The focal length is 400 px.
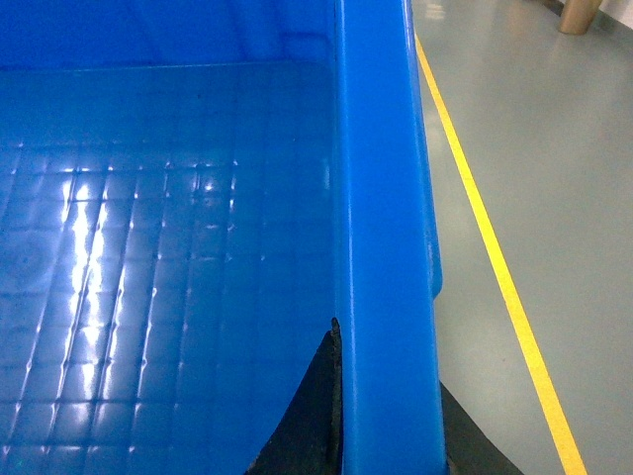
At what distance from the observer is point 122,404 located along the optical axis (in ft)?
0.702

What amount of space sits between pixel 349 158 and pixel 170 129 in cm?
23.4

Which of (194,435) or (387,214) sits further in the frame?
(194,435)

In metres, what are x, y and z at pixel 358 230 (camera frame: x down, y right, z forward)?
(-0.003, 0.006, 0.071)

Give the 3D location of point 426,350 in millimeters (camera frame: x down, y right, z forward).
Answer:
(18, 17, 66)

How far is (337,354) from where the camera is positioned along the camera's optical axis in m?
0.071

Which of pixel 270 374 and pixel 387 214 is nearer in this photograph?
pixel 387 214

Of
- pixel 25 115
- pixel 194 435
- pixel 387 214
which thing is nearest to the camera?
pixel 387 214

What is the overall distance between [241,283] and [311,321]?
0.047 metres

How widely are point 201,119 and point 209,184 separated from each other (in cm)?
5.1

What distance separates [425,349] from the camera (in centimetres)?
6.6

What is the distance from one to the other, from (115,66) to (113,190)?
10.1 cm

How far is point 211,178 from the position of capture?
0.259 metres

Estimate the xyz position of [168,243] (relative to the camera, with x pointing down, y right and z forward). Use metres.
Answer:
(-0.001, -0.096, 0.246)

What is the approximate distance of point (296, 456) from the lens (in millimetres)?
59

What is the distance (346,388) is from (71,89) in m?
0.321

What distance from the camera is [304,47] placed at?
0.870 feet

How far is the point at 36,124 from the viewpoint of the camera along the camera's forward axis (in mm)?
280

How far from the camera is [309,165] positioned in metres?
0.256

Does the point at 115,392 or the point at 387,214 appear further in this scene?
the point at 115,392

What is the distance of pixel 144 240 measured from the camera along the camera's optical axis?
247 mm

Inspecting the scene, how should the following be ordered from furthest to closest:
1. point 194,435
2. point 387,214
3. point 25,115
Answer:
point 25,115 > point 194,435 > point 387,214

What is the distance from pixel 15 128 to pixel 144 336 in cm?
18.7
